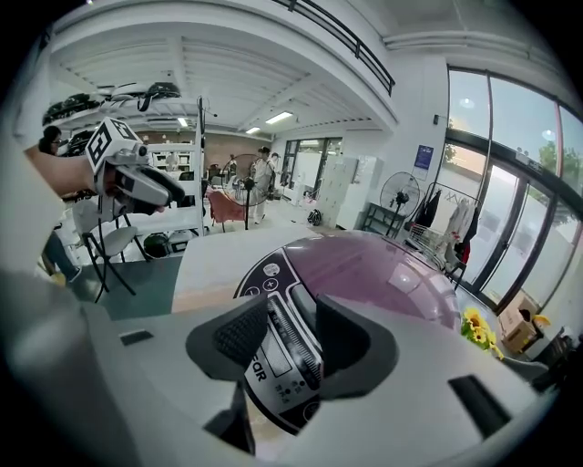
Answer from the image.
1. What depth does the camera see pixel (245, 105) at, in feet?
9.4 feet.
2. Camera-to-pixel (340, 175) range, in feet?
10.0 feet.
3. How far is pixel (311, 155) beyond pixel (337, 217) as seen from the camera, in feet?
4.6 feet.
4. which is deeper pixel (376, 229) or pixel (413, 162)
Pixel (376, 229).
5. Distance, pixel (413, 162) to pixel (401, 179), in feet?
1.3 feet.
